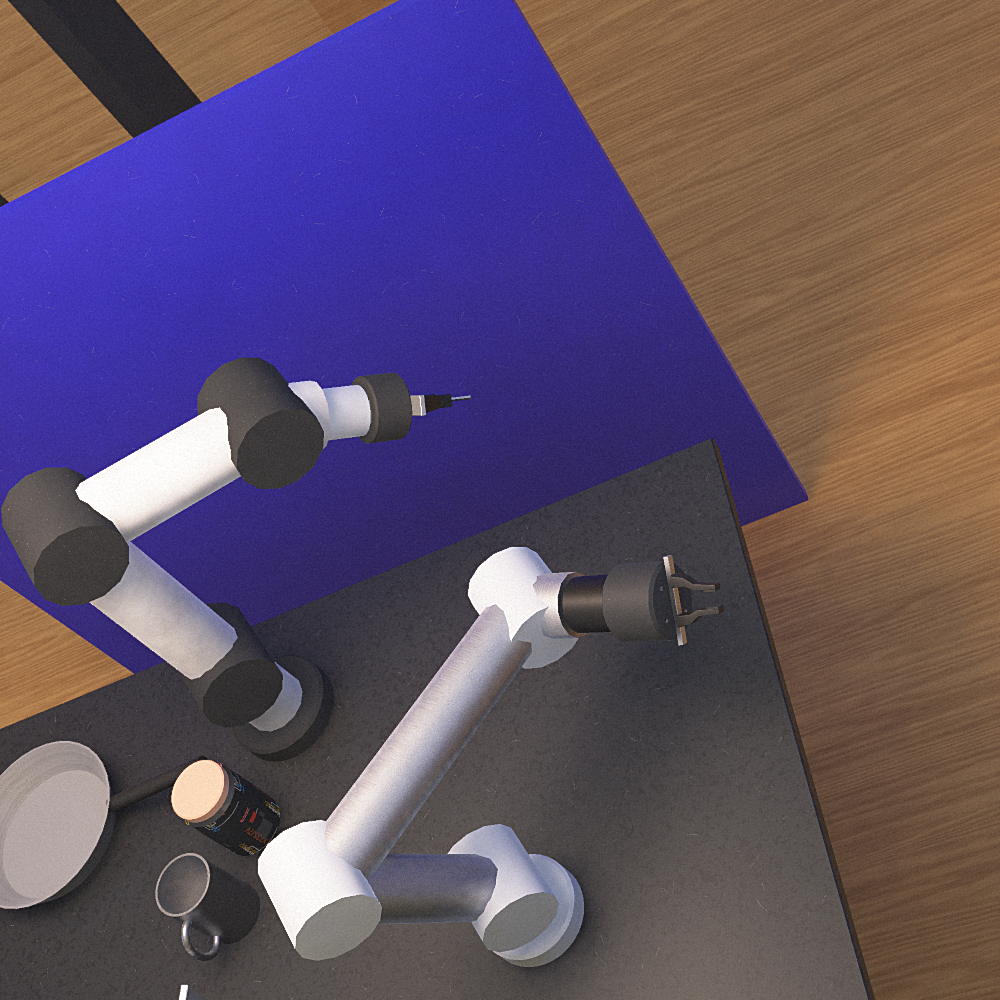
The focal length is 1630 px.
What's the depth of the jar at (225,807) in this frame? Give it in feet. Roughly is fine. Digits only.
7

At what distance from the camera does the pan at (60,819) appear? Give it in feet. Roughly is fine. Digits only.
7

How long would a straight line from pixel (829,766) to the pan at (60,819) be? Give it in feet. Roughly is fine. Digits only.
4

Next, the distance between the jar at (225,807) and pixel (54,693). Give it in feet. Roughly is fine. Digits only.
5

What's the depth to pixel (327,34)? Give it in feet. Roughly is fine. Digits only.
14

How far is pixel (77,870) away from the mug at (217,907)? Give it in feet. Roughly is fine. Digits only.
1

